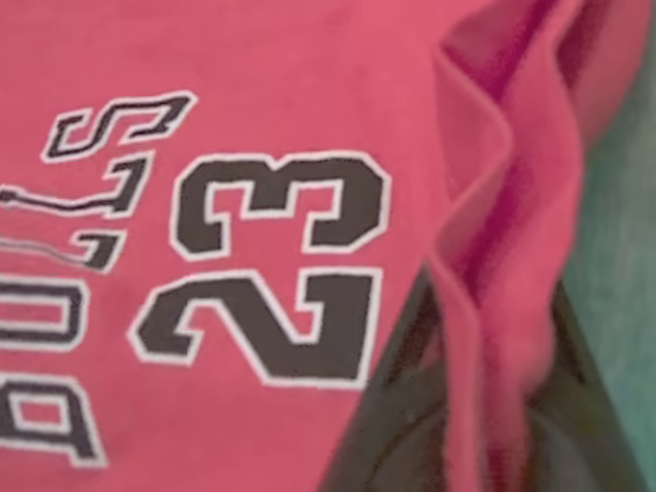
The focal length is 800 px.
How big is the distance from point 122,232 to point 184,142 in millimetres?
17

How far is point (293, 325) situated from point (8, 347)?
0.146ft

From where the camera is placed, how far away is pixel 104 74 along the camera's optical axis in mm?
149

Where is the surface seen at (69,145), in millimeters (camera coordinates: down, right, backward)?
(-17, -43, -144)

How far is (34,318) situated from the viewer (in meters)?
0.129

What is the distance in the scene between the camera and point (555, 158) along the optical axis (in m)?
0.095

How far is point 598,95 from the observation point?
0.109 metres

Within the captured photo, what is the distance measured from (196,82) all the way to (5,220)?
0.037 m

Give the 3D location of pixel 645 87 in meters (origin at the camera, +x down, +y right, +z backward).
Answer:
(-0.024, 0.047, -0.113)

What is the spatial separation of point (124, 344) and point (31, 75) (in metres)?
0.061

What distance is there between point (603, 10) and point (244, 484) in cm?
8.2

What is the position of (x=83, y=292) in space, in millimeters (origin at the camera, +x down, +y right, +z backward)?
(7, -35, -128)

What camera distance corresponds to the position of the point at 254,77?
0.449ft

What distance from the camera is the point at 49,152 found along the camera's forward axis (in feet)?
0.473

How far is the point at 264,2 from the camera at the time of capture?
144 mm

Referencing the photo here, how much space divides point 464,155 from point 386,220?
0.050 feet

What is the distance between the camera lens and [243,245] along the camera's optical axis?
122 millimetres

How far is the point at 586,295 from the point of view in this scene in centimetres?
10.6
